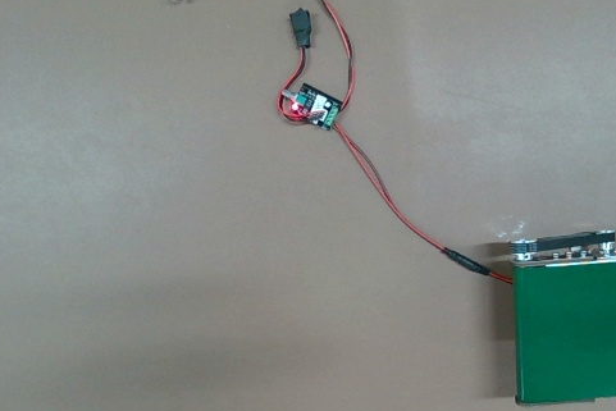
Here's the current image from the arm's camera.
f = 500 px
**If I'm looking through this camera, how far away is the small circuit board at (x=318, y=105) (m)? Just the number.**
0.546

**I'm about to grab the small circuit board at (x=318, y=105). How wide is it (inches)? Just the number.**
1.9

